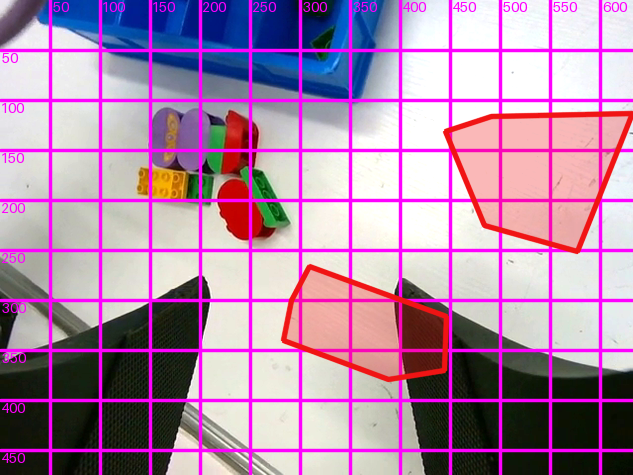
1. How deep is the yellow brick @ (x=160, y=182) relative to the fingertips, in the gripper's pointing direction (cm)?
23.1
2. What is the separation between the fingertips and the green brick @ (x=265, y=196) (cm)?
24.2
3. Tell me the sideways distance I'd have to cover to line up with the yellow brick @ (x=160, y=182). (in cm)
left: 16.3
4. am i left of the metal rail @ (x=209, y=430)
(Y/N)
N
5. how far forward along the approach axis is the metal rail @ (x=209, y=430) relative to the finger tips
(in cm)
2.9
